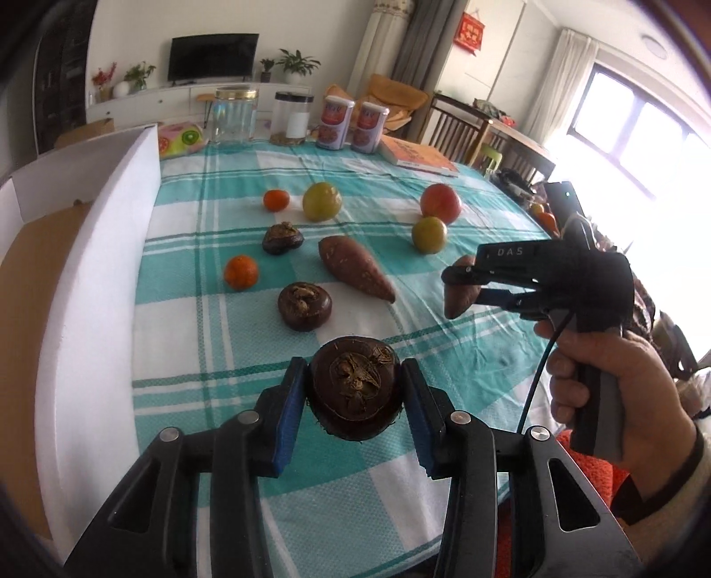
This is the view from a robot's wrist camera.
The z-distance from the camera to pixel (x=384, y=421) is 0.103 m.
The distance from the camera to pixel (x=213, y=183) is 0.353 m.
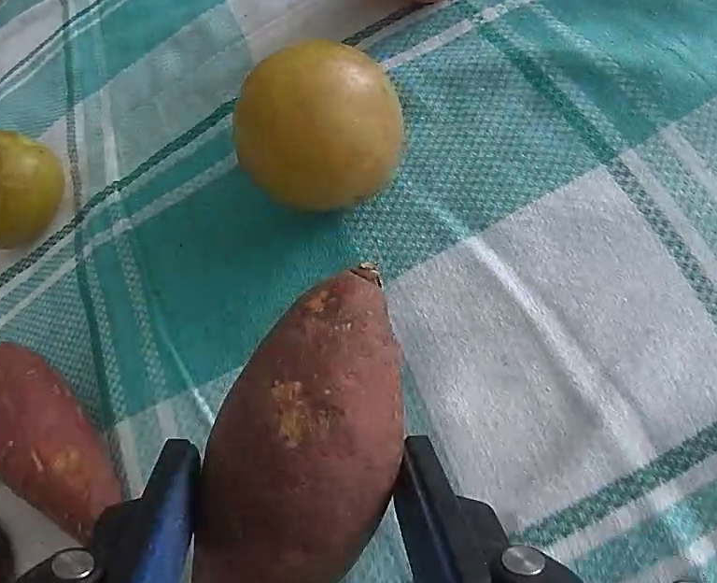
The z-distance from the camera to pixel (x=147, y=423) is 0.169 m.
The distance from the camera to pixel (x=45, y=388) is 0.160 m.
